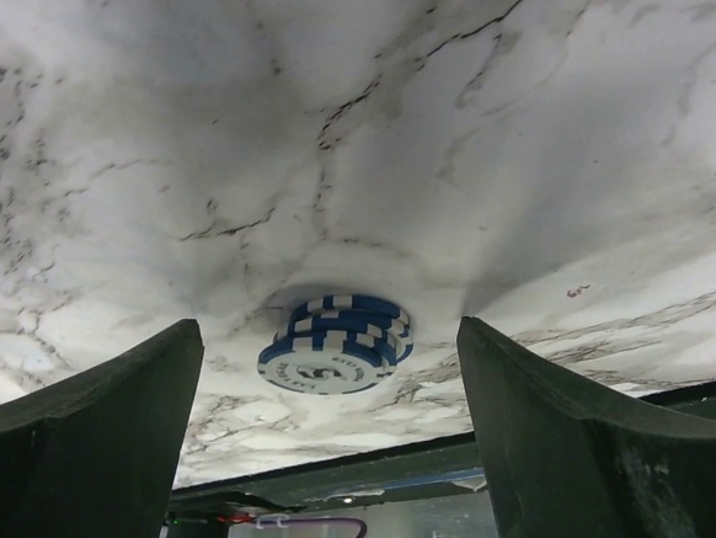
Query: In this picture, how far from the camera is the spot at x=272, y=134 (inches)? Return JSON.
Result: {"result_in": 3.7}
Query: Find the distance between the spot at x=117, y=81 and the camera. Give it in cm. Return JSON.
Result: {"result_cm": 8.4}
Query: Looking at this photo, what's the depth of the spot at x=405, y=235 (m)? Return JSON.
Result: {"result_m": 0.120}
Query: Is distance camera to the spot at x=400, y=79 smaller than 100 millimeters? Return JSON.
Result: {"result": true}
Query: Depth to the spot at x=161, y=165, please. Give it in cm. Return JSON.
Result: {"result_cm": 10.0}
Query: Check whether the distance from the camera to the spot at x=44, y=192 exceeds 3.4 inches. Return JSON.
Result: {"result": true}
